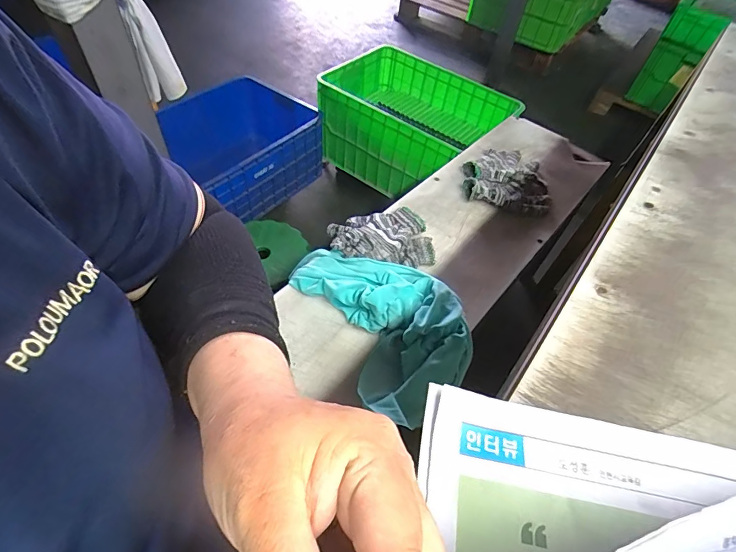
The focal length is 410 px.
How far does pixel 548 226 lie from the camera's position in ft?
2.962

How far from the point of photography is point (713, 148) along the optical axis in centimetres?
49.3

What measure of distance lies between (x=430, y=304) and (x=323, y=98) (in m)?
1.039

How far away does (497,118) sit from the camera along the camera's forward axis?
5.038 feet

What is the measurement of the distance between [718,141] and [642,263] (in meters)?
0.285

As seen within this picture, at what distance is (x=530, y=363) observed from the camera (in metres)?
0.292

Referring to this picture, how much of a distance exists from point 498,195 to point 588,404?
0.737m

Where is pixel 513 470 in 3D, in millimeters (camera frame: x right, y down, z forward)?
(87, 116, 244)

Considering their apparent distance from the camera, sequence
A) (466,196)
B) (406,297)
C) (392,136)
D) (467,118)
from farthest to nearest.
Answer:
(467,118), (392,136), (466,196), (406,297)

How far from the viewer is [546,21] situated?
2.147 meters

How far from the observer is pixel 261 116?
5.462 feet

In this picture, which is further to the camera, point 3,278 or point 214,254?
point 214,254

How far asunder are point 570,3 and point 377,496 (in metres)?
2.671

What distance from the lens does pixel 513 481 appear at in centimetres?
23.9

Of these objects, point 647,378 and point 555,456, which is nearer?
point 555,456

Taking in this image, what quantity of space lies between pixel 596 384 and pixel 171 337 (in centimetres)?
28.2

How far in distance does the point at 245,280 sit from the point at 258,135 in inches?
63.14

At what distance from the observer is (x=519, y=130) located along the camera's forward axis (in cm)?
116.2

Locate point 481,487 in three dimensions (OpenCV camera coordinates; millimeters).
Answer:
(66, 122, 236)

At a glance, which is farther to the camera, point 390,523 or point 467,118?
point 467,118

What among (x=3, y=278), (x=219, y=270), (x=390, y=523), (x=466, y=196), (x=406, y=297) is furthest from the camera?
(x=466, y=196)

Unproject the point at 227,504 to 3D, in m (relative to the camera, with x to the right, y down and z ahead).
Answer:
(-0.048, 0.079, 0.140)

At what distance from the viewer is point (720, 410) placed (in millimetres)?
280
